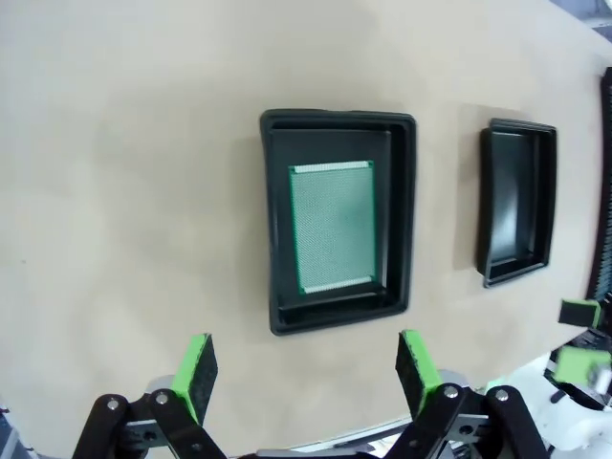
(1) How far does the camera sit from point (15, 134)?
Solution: 21.4 centimetres
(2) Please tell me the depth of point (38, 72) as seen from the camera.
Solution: 20.7 centimetres
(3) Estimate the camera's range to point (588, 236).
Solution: 45.5 centimetres
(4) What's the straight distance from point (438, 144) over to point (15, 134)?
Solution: 40.7 centimetres
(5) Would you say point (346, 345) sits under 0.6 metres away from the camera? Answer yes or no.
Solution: yes
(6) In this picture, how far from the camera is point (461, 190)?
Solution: 35.0 centimetres
